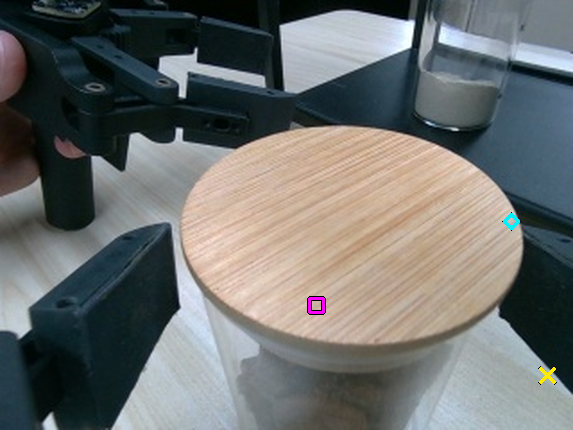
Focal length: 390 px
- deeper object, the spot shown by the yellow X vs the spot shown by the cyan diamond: the spot shown by the yellow X
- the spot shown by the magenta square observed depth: 61 mm
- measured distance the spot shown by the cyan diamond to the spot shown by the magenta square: 42 mm
